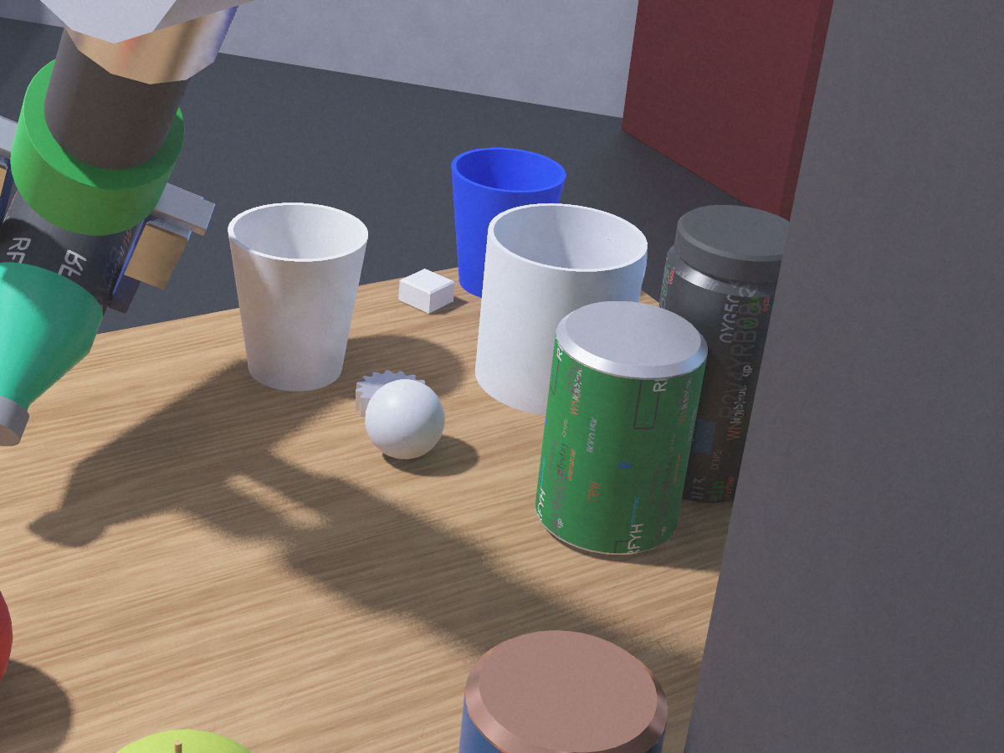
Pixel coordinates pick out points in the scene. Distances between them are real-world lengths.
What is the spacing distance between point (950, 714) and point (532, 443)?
624 mm

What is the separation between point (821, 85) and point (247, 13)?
3.26m

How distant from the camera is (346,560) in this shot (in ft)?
2.42

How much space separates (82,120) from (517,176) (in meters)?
0.46

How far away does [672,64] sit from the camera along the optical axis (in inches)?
122.93

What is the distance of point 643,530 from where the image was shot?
29.56 inches

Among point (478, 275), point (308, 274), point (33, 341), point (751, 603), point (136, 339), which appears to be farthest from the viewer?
point (478, 275)

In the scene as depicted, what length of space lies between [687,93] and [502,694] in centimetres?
272.9

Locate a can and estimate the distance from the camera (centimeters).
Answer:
[619, 427], 71.7 centimeters

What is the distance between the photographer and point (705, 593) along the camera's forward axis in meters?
0.74

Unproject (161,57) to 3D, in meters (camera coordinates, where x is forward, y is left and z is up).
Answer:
(0.537, 0.121, 0.113)

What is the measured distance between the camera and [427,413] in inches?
31.39

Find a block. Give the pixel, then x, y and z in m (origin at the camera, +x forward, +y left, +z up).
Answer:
(426,291), at (0.961, 0.048, 0.054)

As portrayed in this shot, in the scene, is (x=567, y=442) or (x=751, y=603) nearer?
(x=751, y=603)

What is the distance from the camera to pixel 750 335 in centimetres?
75.2

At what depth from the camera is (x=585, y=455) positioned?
2.398 feet

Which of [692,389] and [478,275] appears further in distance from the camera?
[478,275]

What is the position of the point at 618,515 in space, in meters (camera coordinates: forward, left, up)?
(0.742, -0.057, -0.068)

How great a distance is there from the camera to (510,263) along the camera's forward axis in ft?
2.75
